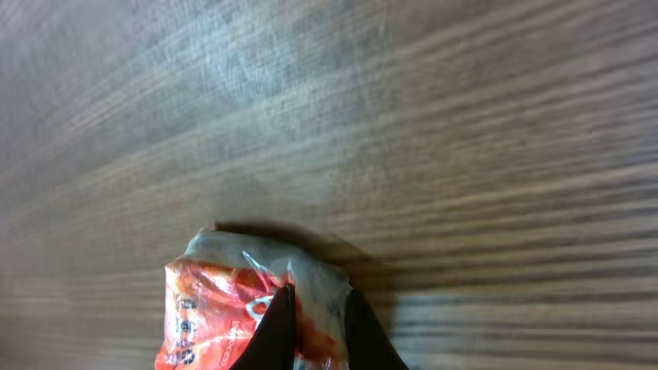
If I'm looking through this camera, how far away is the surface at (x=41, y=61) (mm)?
121

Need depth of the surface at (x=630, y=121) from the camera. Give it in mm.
62

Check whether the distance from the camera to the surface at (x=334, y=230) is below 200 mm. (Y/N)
Y

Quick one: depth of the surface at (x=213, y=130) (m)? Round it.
0.10

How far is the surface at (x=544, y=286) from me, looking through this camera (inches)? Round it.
3

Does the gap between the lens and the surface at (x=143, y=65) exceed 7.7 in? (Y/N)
N

